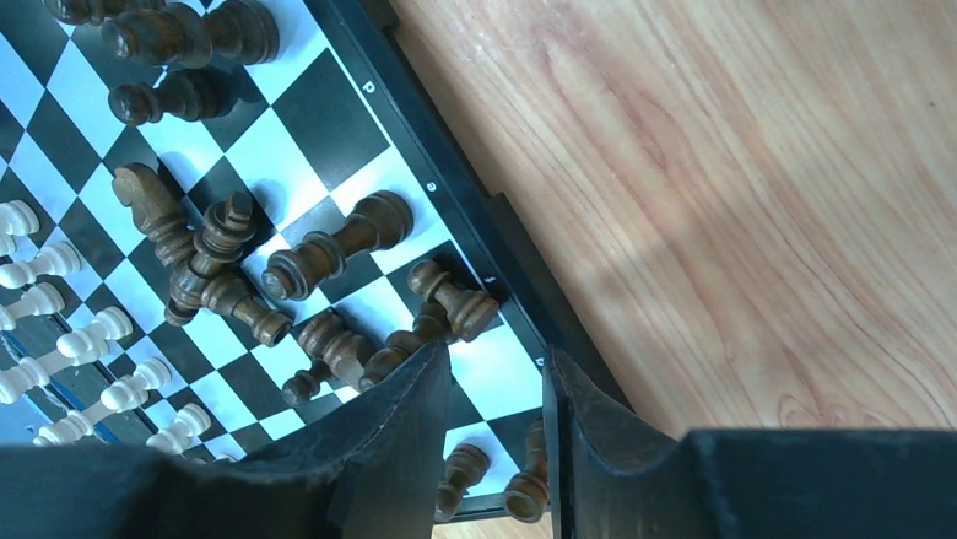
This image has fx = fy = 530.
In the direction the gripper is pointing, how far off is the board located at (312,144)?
5.8cm.
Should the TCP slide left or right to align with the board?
Left.
